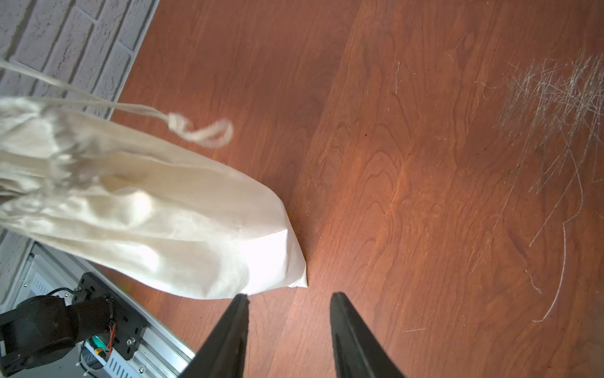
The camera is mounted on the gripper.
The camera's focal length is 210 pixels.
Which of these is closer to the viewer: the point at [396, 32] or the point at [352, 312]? point at [352, 312]
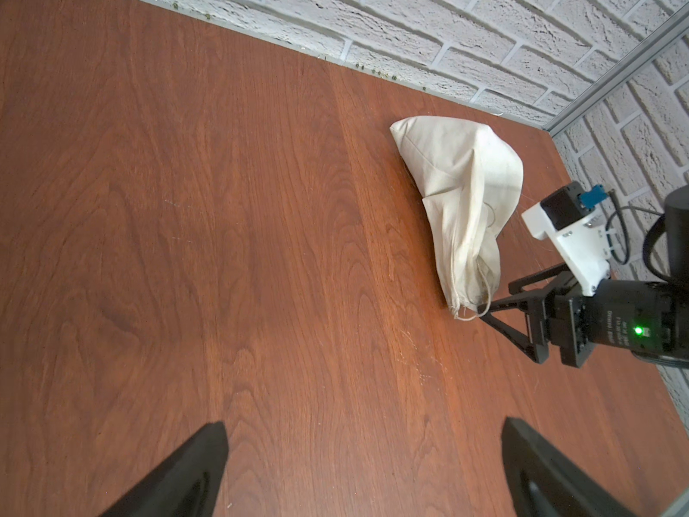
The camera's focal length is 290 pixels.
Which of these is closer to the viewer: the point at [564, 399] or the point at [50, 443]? point at [50, 443]
